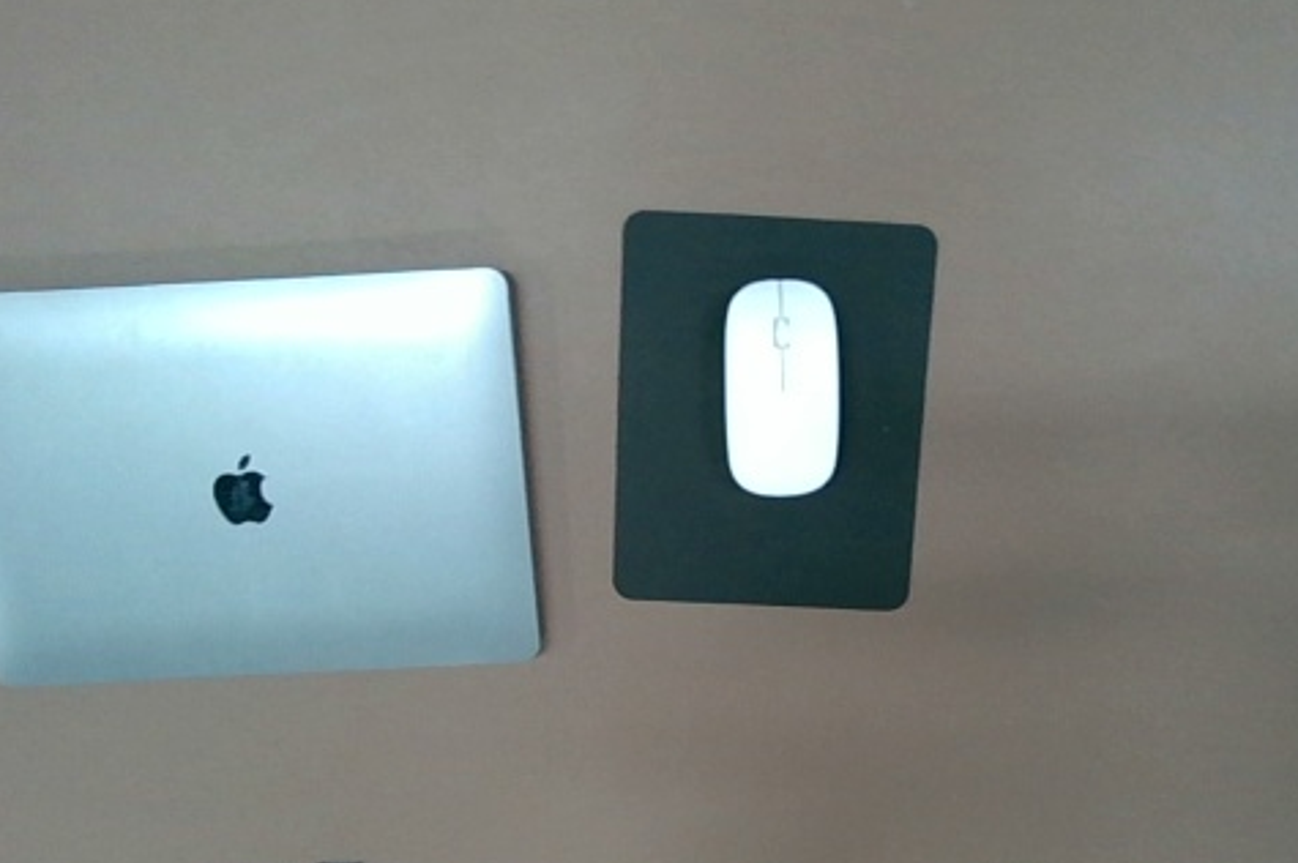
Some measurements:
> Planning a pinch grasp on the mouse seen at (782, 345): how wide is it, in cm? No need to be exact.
6
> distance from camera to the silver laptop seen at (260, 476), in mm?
561
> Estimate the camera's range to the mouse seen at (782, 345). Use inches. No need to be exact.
21
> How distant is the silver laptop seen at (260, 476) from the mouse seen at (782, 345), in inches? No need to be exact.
11
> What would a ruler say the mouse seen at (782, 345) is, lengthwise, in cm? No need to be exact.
11
